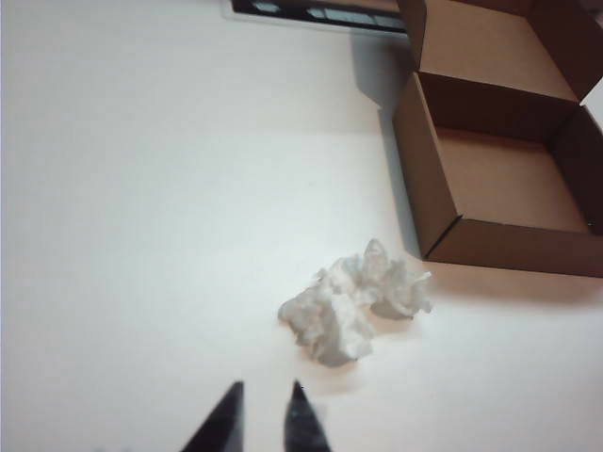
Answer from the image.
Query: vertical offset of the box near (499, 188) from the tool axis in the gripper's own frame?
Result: Move 4.0in down.
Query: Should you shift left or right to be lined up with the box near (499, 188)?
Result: Right for the box near (499, 188).
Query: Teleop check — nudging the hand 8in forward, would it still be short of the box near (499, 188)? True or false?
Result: True
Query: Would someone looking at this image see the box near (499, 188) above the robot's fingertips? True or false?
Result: True.
